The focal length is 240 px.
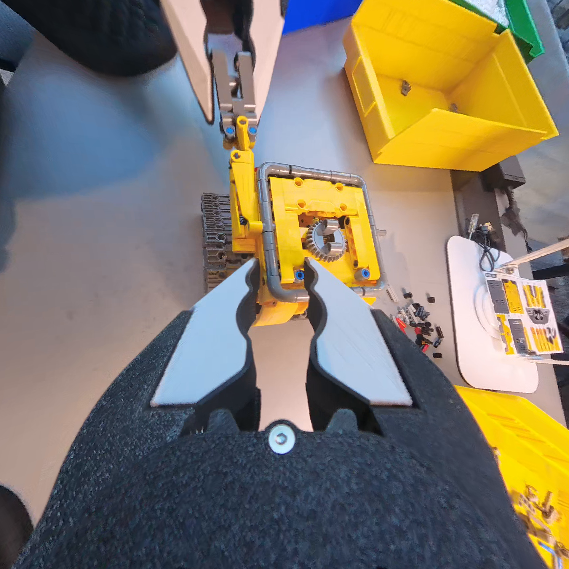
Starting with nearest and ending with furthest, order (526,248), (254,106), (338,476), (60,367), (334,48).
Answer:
(338,476) < (254,106) < (60,367) < (334,48) < (526,248)

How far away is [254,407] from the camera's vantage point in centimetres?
22.5

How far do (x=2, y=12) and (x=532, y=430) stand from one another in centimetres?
74.9

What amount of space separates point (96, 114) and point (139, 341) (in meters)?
0.233

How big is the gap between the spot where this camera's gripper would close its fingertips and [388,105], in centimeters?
42.3

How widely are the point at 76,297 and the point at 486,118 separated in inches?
26.57

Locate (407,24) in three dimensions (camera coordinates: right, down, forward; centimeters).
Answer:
(18.6, -39.2, 36.1)

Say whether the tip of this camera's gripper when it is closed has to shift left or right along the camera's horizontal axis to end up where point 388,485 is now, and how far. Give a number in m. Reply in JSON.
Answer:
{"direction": "right", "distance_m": 0.020}

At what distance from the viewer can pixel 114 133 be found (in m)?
0.243

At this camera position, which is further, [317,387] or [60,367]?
[60,367]

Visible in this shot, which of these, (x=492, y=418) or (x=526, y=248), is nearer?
(x=492, y=418)

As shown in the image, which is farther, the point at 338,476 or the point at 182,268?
the point at 182,268

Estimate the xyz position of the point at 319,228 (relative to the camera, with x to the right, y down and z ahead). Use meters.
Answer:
(0.022, -0.037, 0.155)

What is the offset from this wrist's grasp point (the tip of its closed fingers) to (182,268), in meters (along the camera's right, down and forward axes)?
(-0.100, -0.001, 0.081)

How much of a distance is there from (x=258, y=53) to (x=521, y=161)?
2872 millimetres

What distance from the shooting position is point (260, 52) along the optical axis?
0.158 meters

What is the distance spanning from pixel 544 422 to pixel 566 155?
3.656 meters

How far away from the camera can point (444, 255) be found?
0.368m

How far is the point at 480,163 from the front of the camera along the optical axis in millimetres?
424

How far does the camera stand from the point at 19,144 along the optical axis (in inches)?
8.35

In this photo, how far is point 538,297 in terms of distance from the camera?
425 mm

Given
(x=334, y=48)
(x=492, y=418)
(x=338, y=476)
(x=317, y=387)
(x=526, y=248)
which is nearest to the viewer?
(x=338, y=476)

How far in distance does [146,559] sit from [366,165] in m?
0.415

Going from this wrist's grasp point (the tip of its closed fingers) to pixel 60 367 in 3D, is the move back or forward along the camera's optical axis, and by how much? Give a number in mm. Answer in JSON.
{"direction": "forward", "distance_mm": 33}

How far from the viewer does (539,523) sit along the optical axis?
0.291 m

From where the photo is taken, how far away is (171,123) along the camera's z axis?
0.876ft

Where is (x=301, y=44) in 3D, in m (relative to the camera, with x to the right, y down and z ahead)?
(0.027, -0.379, 0.376)
